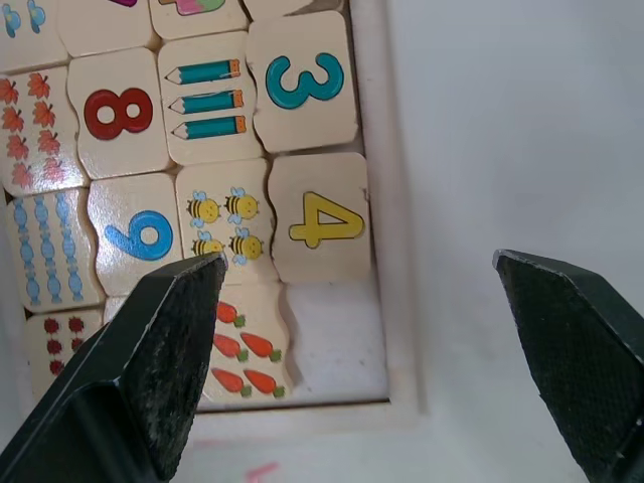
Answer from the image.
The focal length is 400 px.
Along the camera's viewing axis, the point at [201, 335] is 8.6 centimeters out.
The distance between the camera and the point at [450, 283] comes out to 11.6 centimeters.
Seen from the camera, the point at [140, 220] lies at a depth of 11.8 centimeters.
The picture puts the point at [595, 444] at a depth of 6.7 centimeters.
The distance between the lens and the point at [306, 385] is 12.2 centimeters.
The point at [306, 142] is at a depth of 11.0 centimeters.
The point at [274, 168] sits 11.2 centimeters from the camera.
